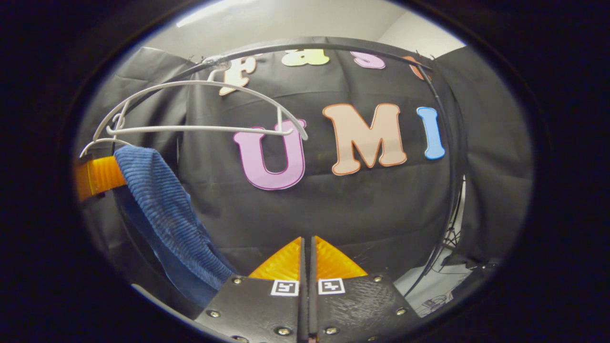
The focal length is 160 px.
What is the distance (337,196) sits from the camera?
573mm

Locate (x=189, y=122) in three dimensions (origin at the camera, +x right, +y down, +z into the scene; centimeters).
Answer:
(-54.8, -28.0, 51.8)

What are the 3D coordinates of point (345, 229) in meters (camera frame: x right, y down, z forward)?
(0.164, 0.259, 0.585)

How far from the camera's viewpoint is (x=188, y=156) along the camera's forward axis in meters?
0.543

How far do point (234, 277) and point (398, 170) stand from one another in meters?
0.665

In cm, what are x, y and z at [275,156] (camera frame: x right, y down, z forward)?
(-11.5, -8.3, 56.6)

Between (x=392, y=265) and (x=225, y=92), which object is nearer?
(x=225, y=92)

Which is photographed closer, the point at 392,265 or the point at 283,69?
the point at 283,69

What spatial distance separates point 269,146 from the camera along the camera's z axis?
565 millimetres

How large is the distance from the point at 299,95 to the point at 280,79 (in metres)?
0.140

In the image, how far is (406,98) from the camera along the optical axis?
20.48 inches

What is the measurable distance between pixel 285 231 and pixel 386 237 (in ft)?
1.533

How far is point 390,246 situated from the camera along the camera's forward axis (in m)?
0.594

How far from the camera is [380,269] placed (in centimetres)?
61.5

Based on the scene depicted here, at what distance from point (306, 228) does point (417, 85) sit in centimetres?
100.2

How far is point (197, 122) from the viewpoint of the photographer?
53.8cm

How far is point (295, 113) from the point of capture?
53.8 centimetres

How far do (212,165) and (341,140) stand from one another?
54.7cm

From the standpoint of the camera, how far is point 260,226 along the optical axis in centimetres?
59.2

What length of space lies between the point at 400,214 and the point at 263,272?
68.8cm
